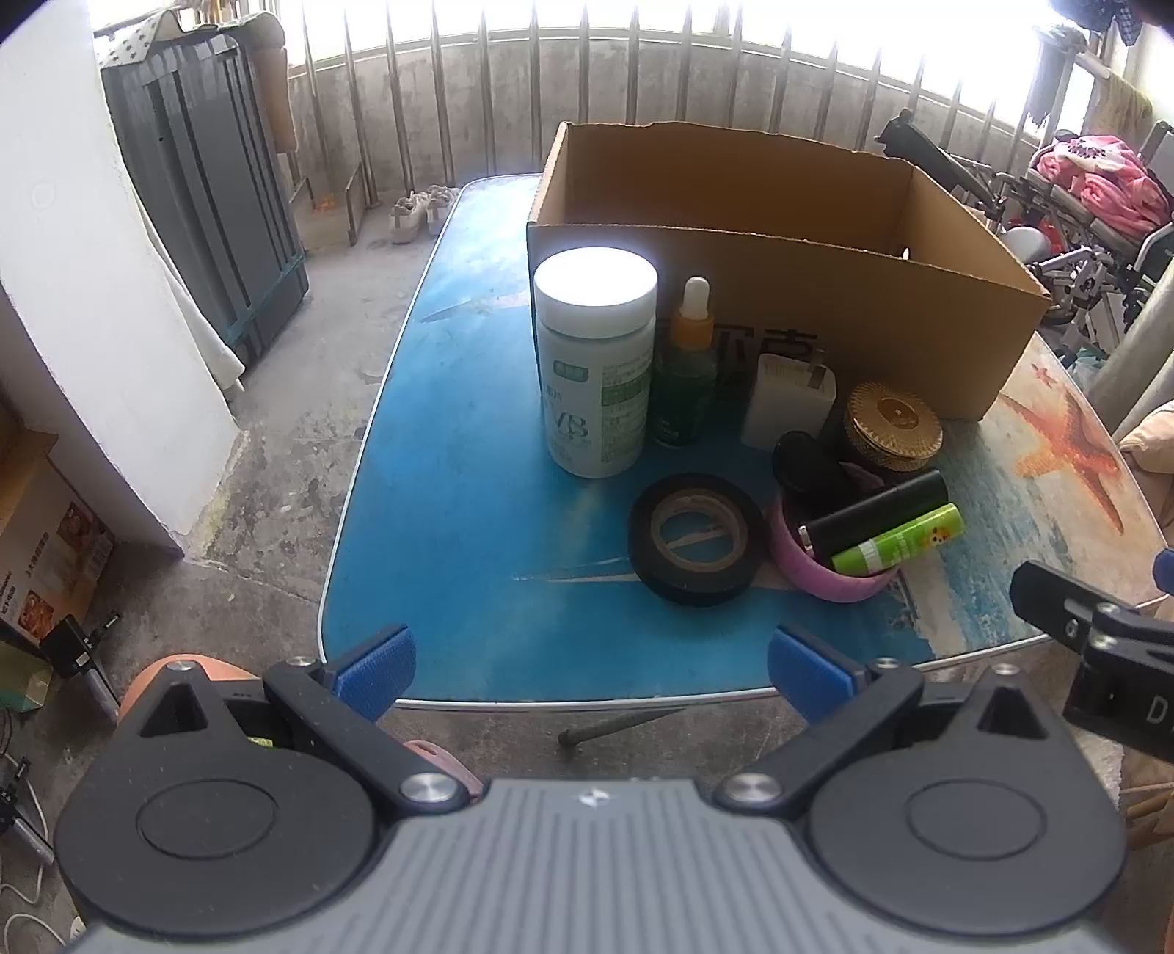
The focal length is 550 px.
Q: Planning a pinch grasp on the white pill bottle near (596, 368): how wide is it (millimeters)?
A: 51 millimeters.
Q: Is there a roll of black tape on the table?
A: Yes, a roll of black tape is lying on the table.
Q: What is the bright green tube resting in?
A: The bright green tube is resting in the pink bowl, next to a black cylinder.
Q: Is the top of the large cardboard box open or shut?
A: Open at the top
Q: How much distance separates the camera from the gold-lidded jar near (892, 426) (millimeters)?
A: 254 millimeters.
